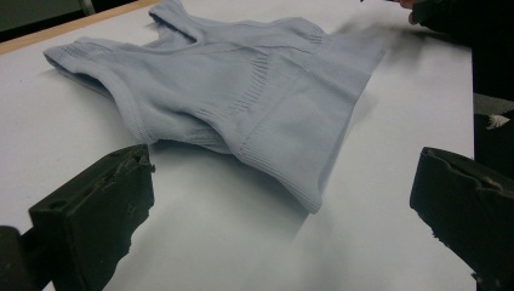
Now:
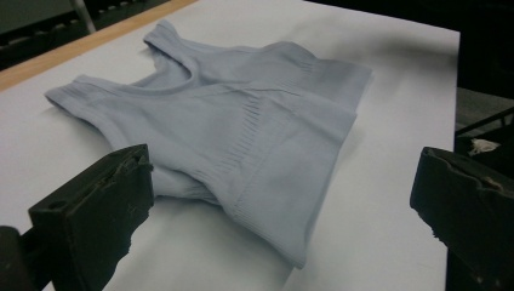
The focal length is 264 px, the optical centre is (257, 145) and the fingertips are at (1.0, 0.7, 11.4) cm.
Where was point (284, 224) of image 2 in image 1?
[297, 166]
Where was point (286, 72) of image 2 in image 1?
[295, 42]
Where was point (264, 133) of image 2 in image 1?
[274, 86]
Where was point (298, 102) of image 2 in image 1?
[310, 59]
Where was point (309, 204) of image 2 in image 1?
[323, 154]
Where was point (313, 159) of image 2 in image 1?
[326, 114]
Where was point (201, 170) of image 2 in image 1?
[206, 109]
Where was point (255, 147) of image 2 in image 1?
[264, 96]
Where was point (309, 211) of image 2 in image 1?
[323, 161]
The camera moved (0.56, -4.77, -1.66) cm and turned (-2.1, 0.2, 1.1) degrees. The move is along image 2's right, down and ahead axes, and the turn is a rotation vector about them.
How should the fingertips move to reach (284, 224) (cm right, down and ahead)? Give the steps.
Same point in image 1: (297, 166)
Lens distortion: small
Corrected for the turn = (297, 166) rotated by (2.1, -0.2, -1.1) degrees = (296, 156)
Disparity in y = 156 - 224 = -68 px
Pixels from centre = 156 - 145 = 11 px
Depth = (focal length * move down - pixels from centre * move ahead) / disparity = (264 * (-4.77) - 11 * (-1.66)) / (-68) = (-1259.28 - (-18.26)) / (-68) = -1241.02 / (-68) = 18.3 cm
Right of the camera = (x - centre x) * depth / focal length = (284 - 257) * 18.3 / 264 = 1.9 cm
Down from the camera = (y - centre y) * depth / focal length = (224 - 145) * 18.3 / 264 = 5.5 cm
Offset = (right, down, depth) - fingertips = (1.9, 5.5, 18.3) - (1.0, 0.7, 11.4) = (0.9, 4.8, 6.9) cm
Would the fingertips close on that exact spot? no
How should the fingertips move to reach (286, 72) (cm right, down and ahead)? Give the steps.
Same point in image 1: (295, 42)
Lens distortion: small
Corrected for the turn = (295, 42) rotated by (2.1, -0.2, -1.1) degrees = (293, 30)
Disparity in y = 30 - 72 = -42 px
Pixels from centre = 30 - 145 = -115 px
Depth = (focal length * move down - pixels from centre * move ahead) / disparity = (264 * (-4.77) - (-115) * (-1.66)) / (-42) = (-1259.28 - 190.9) / (-42) = -1450.18 / (-42) = 34.5 cm
Right of the camera ~ 3.9 cm
Down from the camera ~ -9.7 cm
Offset = (right, down, depth) - fingertips = (3.9, -9.7, 34.5) - (1.0, 0.7, 11.4) = (2.9, -10.4, 23.1) cm
Would the fingertips close on that exact spot? no
